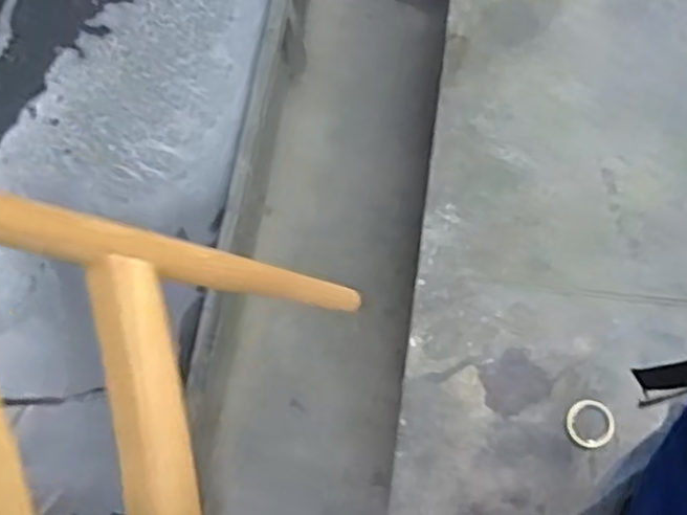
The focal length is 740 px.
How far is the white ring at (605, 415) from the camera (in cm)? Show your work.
Edge pixels: (564, 425), (615, 425)
Real span: about 10.4 cm
Apparent span = 615 - 564 = 51 px
Depth = focal length * real span / apparent span = 740 * 10.4 / 51 = 150.9 cm
